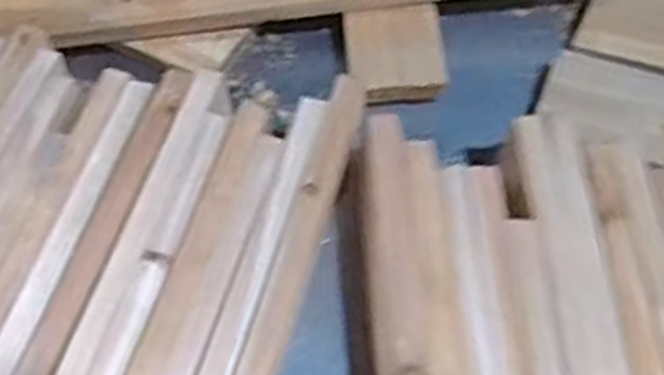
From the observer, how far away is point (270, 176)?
560mm

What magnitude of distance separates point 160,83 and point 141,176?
0.250ft

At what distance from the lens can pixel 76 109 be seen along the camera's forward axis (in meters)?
0.591

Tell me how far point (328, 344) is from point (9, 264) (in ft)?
0.693

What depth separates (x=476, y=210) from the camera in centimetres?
55.1

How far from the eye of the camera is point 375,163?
575 millimetres

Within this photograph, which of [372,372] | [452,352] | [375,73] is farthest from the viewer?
[375,73]

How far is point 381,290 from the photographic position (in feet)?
1.824

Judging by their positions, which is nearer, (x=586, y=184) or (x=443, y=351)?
(x=443, y=351)

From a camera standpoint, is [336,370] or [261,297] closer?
[261,297]

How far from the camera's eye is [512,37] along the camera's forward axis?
0.711m

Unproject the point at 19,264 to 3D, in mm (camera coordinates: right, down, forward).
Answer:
(-192, 47, 527)

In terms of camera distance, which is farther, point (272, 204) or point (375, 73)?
point (375, 73)

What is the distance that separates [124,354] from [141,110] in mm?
172

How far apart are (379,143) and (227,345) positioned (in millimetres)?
169

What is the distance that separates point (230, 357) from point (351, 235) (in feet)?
0.480

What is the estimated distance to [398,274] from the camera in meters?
0.538

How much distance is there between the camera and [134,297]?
1.692 feet

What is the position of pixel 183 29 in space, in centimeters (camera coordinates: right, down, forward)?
(-11.5, -12.2, 67.0)

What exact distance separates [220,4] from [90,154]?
16.8 cm

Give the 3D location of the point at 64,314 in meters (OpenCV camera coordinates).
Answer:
(-0.158, 0.075, 0.510)

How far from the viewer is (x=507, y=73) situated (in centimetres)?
69.5

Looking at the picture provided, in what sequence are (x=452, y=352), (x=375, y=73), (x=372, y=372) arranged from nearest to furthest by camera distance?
(x=452, y=352) < (x=372, y=372) < (x=375, y=73)
